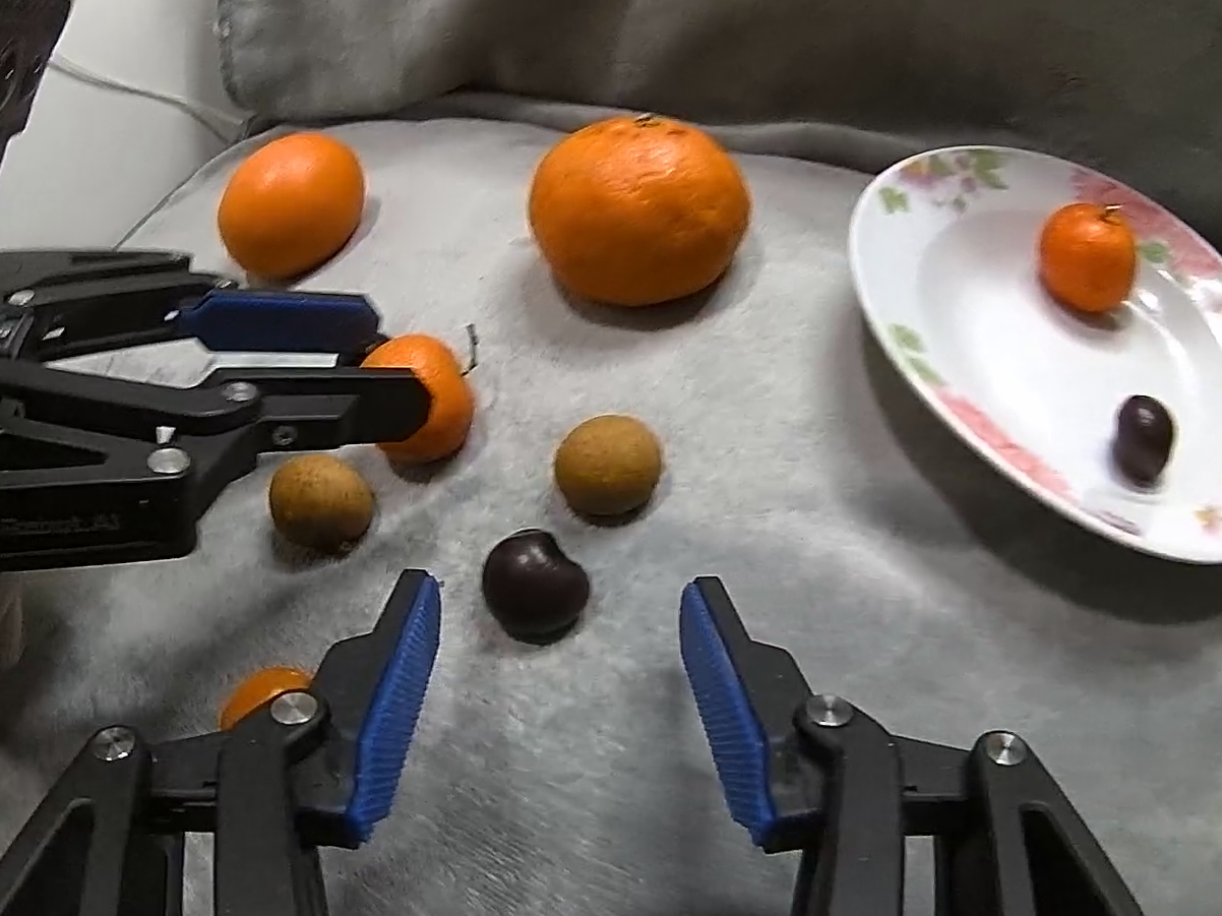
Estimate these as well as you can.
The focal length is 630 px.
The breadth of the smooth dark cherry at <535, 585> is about 2.6cm.
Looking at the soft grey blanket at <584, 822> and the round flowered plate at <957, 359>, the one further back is the round flowered plate.
